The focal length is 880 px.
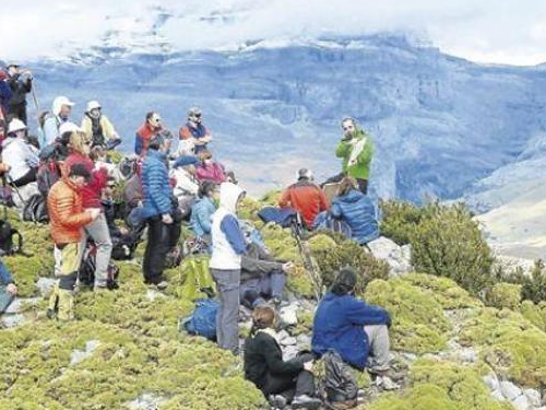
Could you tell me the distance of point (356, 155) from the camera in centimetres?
2422

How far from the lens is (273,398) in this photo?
1411 cm

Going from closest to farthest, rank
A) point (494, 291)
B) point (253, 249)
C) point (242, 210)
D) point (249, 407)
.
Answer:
point (249, 407) < point (253, 249) < point (494, 291) < point (242, 210)

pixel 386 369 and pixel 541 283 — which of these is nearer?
pixel 386 369

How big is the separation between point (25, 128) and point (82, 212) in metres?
7.29

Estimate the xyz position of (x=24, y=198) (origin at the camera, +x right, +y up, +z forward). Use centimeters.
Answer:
(-637, 17, 2252)

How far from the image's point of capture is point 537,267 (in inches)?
846

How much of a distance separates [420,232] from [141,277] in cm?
740

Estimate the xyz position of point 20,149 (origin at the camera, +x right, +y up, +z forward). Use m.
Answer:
(-6.33, 1.39, 22.02)

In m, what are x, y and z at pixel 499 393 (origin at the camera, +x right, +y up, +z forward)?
(3.81, -3.16, 14.90)

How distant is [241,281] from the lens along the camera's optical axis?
17.2 meters

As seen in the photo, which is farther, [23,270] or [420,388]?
[23,270]

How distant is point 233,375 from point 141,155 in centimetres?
1041

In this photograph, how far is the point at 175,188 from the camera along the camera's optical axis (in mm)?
20884

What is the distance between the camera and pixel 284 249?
70.1 feet

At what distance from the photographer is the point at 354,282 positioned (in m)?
13.8

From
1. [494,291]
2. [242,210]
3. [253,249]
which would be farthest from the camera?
[242,210]

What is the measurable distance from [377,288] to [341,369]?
16.4ft

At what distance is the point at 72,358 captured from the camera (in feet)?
51.0

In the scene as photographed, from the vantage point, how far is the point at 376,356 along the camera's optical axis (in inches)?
581

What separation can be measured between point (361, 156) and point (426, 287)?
573 cm

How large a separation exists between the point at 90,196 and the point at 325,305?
5.39 meters
